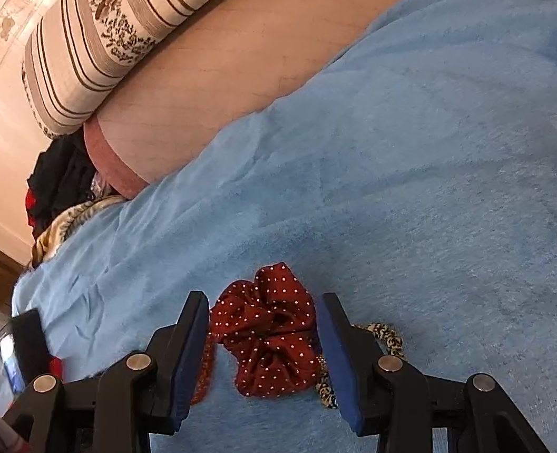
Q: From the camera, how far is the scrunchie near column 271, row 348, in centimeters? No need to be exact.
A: 19 centimeters
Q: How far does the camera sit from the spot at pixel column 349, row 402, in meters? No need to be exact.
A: 0.07 meters
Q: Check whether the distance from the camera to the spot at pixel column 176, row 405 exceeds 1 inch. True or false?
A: True
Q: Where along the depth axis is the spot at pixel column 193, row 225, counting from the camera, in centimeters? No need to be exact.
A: 36 centimeters
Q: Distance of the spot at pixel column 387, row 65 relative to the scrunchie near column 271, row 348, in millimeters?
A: 308 millimeters
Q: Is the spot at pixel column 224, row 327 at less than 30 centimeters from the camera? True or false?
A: True
